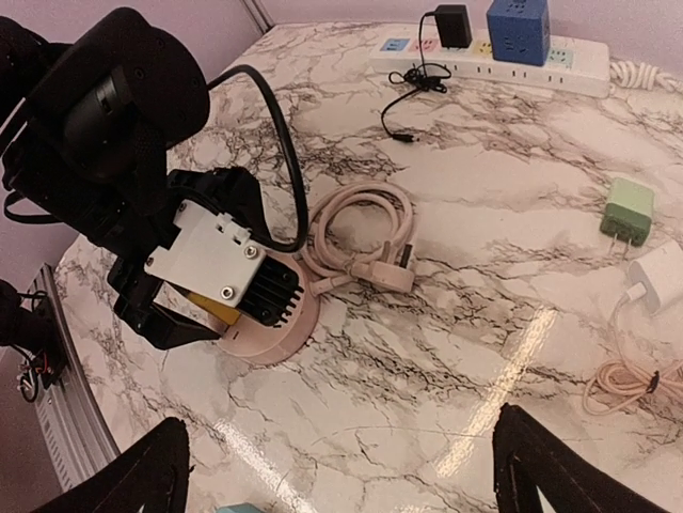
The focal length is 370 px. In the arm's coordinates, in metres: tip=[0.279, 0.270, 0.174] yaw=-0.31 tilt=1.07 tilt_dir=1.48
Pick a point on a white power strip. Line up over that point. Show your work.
White power strip: at (577, 64)
Going straight down, the gripper lands at: (424, 450)
Offset right in the image ≈ 0.233 m
Offset up in the image ≈ 0.320 m
Image right, in the arm's axes = (cos(yaw), sin(yaw)) = (cos(-0.31), sin(-0.31)) = (0.952, -0.305)
Image up, in the arm's axes = (-sin(yaw), cos(yaw)) = (0.305, 0.952)
Move = offset right * image right + offset up * image up = 0.233 * (0.952, -0.305) + 0.320 * (0.305, 0.952) = (0.319, 0.234) m
New position = tip + move = (0.279, 0.270) + (0.319, 0.234) = (0.598, 0.504) m
Length of the move = sqrt(0.319^2 + 0.234^2) = 0.396 m
Already lined up (within 0.02 m)? 0.396 >= 0.02, so no
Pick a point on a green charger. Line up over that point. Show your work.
Green charger: at (626, 219)
Going straight down, the gripper lands at: (424, 450)
Offset right in the image ≈ 0.185 m
Offset up in the image ≈ 0.130 m
Image right, in the arm's axes = (cos(yaw), sin(yaw)) = (cos(-0.31), sin(-0.31)) = (0.952, -0.305)
Image up, in the arm's axes = (-sin(yaw), cos(yaw)) = (0.305, 0.952)
Move = offset right * image right + offset up * image up = 0.185 * (0.952, -0.305) + 0.130 * (0.305, 0.952) = (0.216, 0.067) m
New position = tip + move = (0.279, 0.270) + (0.216, 0.067) = (0.495, 0.337) m
Length of the move = sqrt(0.216^2 + 0.067^2) = 0.226 m
Already lined up (within 0.02 m)? 0.226 >= 0.02, so no
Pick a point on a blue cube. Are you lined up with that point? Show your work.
Blue cube: at (518, 21)
Going straight down, the gripper lands at: (424, 450)
Offset right in the image ≈ 0.172 m
Offset up in the image ≈ 0.339 m
Image right, in the arm's axes = (cos(yaw), sin(yaw)) = (cos(-0.31), sin(-0.31)) = (0.952, -0.305)
Image up, in the arm's axes = (-sin(yaw), cos(yaw)) = (0.305, 0.952)
Move = offset right * image right + offset up * image up = 0.172 * (0.952, -0.305) + 0.339 * (0.305, 0.952) = (0.267, 0.270) m
New position = tip + move = (0.279, 0.270) + (0.267, 0.270) = (0.546, 0.540) m
Length of the move = sqrt(0.267^2 + 0.270^2) = 0.380 m
Lined up (within 0.02 m)? 0.380 >= 0.02, so no
